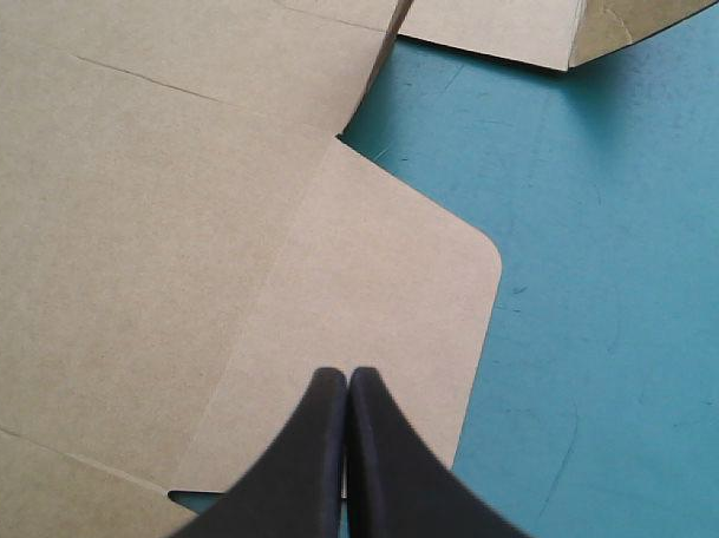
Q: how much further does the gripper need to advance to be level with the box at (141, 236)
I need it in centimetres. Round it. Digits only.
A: 16
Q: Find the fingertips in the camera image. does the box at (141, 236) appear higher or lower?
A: higher
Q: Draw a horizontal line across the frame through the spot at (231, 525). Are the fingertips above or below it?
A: above
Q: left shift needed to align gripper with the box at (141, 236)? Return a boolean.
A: true
